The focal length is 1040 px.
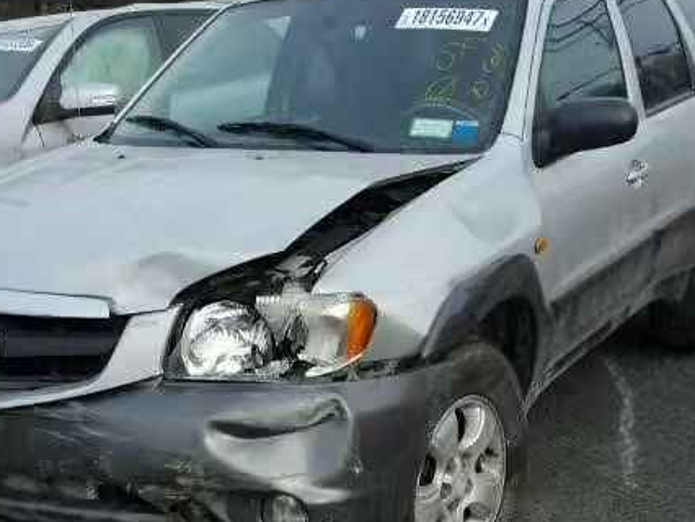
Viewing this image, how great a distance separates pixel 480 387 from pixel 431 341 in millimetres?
273

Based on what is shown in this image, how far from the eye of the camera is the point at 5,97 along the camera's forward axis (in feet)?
17.5

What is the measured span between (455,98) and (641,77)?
118 centimetres

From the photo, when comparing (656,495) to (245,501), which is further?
(656,495)

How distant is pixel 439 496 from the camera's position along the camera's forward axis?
2.81 m

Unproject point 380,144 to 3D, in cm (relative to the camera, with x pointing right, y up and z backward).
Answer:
(11, 39, -350)

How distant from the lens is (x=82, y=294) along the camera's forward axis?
254 centimetres

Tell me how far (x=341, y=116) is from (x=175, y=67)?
1.01 m

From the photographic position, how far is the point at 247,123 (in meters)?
3.78

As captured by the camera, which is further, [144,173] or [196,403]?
[144,173]

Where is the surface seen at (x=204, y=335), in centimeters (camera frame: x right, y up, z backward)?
(-35, -18, -254)

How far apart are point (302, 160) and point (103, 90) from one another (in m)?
2.28

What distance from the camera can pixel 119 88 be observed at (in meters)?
5.93

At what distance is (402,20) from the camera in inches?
152

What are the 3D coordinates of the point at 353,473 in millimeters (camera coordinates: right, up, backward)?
(13, -494, -2425)

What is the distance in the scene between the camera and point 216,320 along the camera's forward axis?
256 cm

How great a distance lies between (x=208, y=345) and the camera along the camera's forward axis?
2532mm

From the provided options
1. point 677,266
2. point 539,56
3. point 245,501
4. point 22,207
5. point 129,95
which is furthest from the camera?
point 129,95

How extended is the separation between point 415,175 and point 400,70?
693 millimetres

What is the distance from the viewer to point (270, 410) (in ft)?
7.91

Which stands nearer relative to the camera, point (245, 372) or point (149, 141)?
point (245, 372)

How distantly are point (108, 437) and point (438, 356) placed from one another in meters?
0.86

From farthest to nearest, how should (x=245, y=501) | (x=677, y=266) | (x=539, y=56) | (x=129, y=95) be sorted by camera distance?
(x=129, y=95) > (x=677, y=266) > (x=539, y=56) > (x=245, y=501)
